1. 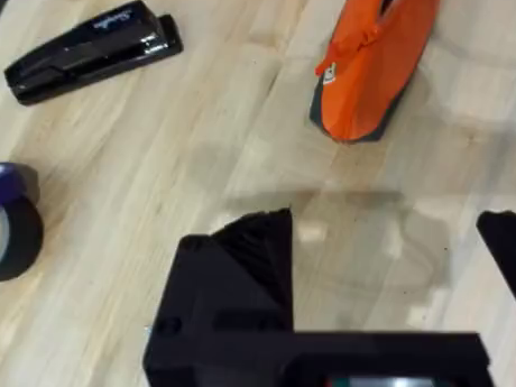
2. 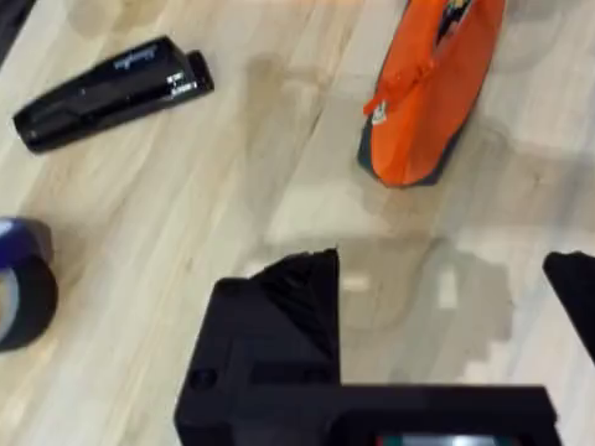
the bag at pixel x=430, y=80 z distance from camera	323mm.
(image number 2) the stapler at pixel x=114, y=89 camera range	390mm.
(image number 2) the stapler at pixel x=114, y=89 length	175mm.
